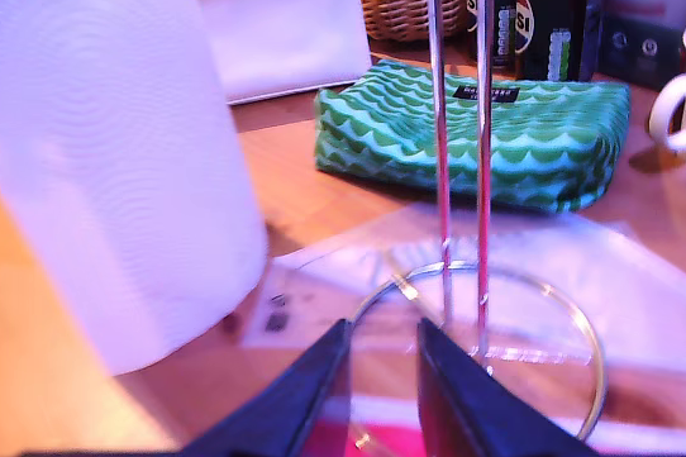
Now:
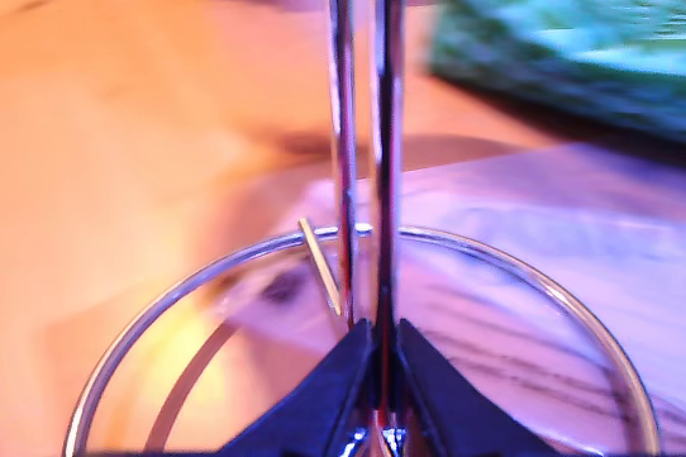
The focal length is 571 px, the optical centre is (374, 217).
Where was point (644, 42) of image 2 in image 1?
[435, 148]
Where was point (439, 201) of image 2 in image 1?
[346, 251]
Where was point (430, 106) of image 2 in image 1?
[328, 193]
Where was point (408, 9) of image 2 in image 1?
[296, 124]
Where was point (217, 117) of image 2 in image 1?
hidden
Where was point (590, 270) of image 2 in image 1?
[430, 272]
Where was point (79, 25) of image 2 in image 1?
hidden
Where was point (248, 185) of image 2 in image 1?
hidden
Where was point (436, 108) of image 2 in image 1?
[331, 194]
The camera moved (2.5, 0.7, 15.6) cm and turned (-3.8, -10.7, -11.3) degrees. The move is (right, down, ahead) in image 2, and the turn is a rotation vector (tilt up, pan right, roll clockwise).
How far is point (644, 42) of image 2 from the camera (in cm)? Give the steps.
Match in image 1: (435, 148)
Lens distortion: small
With the camera's turn undone = (435, 148) rotated by (3.8, 10.7, 11.3) degrees = (564, 131)
Parallax in y = 131 − 42 = 89 px
Pixels from centre = 131 − 217 = -86 px
Depth = (focal length × move down − pixels from centre × move ahead) ÷ parallax = (571 × 0.7 − (-86) × 15.6) ÷ 89 = (399.7 − (-1341.6)) ÷ 89 = 1741.3 ÷ 89 = 19.6 cm
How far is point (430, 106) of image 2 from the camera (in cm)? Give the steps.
Match in image 1: (328, 193)
Lens distortion: small
With the camera's turn undone = (328, 193) rotated by (3.8, 10.7, 11.3) degrees = (444, 157)
Parallax in y = 157 − 106 = 51 px
Pixels from centre = 157 − 217 = -60 px
Depth = (focal length × move down − pixels from centre × move ahead) ÷ parallax = (571 × 0.7 − (-60) × 15.6) ÷ 51 = (399.7 − (-936)) ÷ 51 = 1335.7 ÷ 51 = 26.2 cm
